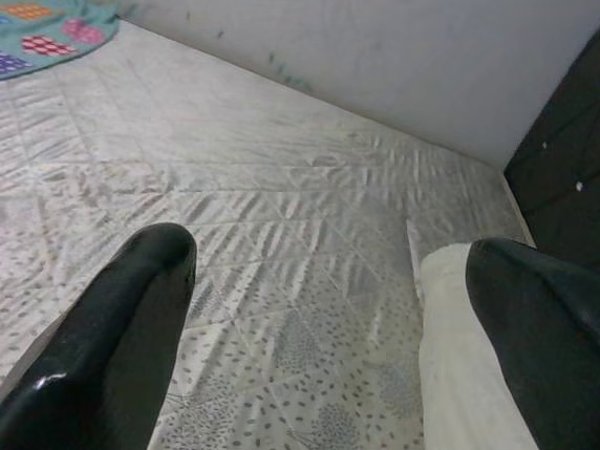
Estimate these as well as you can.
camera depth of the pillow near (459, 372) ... 46.8cm
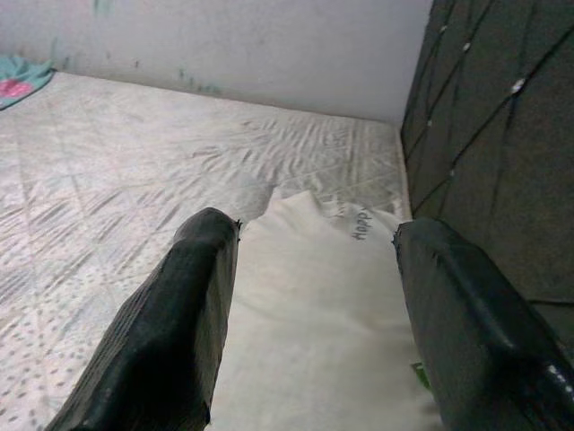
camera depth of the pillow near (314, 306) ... 38.3cm
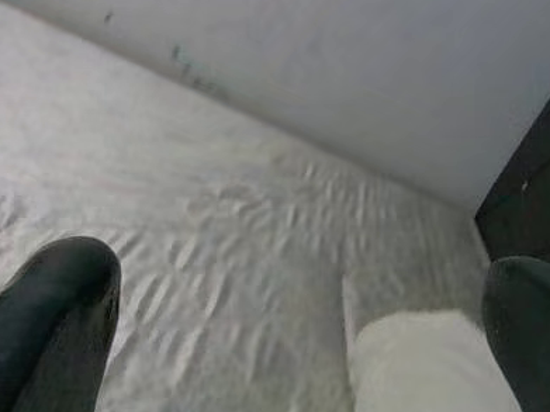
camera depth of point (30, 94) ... 102.3cm
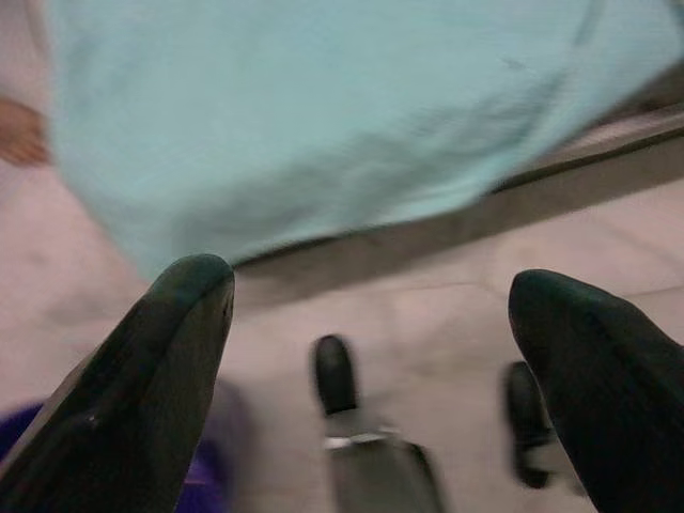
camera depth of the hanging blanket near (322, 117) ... 24.0cm
